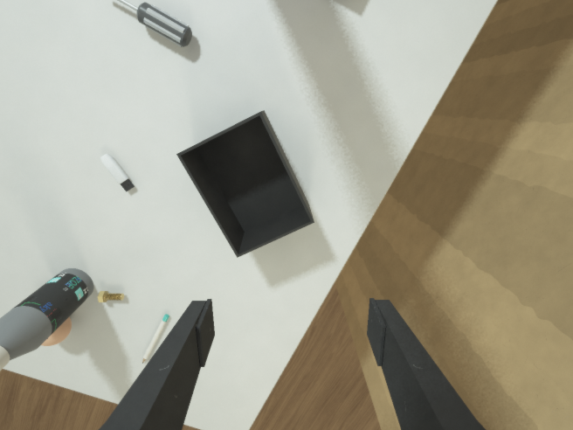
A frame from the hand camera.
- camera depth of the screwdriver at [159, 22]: 35 cm
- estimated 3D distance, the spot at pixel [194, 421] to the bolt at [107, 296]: 27 cm
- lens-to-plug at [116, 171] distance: 42 cm
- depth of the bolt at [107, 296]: 47 cm
